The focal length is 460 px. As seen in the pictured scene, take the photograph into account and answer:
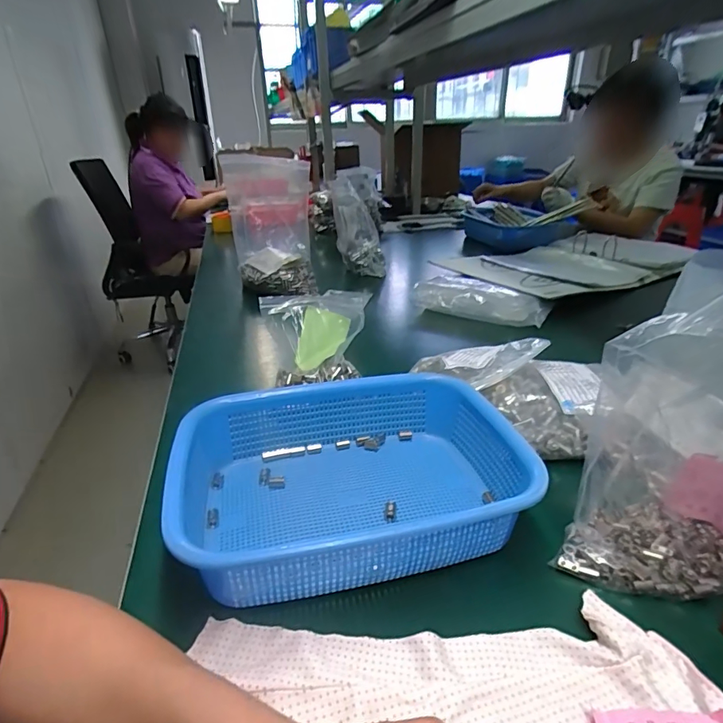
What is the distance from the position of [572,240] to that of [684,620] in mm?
1086

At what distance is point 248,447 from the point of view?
1.538ft

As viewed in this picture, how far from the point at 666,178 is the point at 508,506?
1463mm

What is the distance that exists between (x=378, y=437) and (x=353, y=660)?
23.6cm

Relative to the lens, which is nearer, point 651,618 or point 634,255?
point 651,618

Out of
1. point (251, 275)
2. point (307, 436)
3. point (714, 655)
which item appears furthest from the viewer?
point (251, 275)

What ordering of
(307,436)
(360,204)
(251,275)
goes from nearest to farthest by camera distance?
1. (307,436)
2. (251,275)
3. (360,204)

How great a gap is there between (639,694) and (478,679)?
0.093m

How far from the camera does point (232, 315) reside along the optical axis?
2.809 feet

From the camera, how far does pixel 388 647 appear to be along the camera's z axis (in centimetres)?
30.4

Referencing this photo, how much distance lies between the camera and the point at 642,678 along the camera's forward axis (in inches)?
10.86

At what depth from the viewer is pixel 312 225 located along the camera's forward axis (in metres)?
1.649

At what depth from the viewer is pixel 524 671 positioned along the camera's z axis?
0.951 feet

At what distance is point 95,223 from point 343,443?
2.413m

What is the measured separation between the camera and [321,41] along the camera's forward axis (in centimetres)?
152.3

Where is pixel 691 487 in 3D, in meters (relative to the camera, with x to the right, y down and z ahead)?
(0.267, 0.102, 0.370)

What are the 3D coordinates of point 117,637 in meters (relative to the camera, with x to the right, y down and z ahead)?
(-0.137, 0.155, 0.257)

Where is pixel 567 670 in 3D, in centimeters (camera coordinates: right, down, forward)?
(13.1, 19.6, 29.1)

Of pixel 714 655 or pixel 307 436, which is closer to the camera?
pixel 714 655

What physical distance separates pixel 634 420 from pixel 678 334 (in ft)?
0.593

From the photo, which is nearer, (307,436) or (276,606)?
(276,606)

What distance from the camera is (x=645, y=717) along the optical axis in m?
0.258

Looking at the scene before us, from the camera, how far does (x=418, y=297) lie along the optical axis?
0.904 meters
